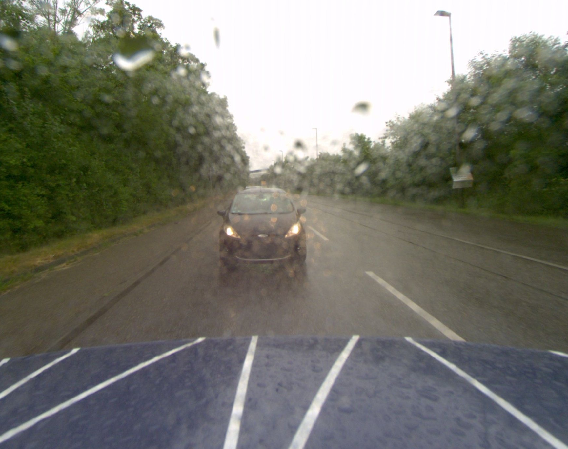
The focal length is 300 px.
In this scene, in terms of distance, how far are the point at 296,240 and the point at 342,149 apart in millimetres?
29689

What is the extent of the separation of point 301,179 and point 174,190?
134ft

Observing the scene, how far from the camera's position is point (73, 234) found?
8021mm

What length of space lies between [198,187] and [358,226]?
17.4 m

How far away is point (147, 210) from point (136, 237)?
4774 mm

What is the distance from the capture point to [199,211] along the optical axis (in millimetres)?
19422

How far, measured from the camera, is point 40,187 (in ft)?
21.9

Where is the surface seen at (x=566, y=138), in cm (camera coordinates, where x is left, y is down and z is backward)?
(-1227, -388, -1401)

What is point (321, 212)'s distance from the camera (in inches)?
702

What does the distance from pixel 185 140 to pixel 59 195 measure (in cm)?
1686

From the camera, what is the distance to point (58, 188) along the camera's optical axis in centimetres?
716

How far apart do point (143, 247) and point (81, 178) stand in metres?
2.95

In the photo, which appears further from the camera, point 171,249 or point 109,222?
point 109,222

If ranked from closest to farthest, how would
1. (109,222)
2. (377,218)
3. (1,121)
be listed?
(1,121)
(109,222)
(377,218)

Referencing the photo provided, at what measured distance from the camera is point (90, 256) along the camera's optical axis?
7.35 metres

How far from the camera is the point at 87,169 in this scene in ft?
28.9

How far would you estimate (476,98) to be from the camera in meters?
17.4

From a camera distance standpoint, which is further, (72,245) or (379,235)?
(379,235)

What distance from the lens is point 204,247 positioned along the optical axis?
8260 millimetres

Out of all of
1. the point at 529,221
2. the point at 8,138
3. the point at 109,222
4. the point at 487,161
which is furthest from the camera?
the point at 487,161

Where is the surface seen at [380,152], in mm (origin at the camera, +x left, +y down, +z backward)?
(-8953, -6966, -28628)

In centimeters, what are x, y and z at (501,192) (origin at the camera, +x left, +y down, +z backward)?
(-1040, -167, -1548)

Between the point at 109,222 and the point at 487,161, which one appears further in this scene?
the point at 487,161
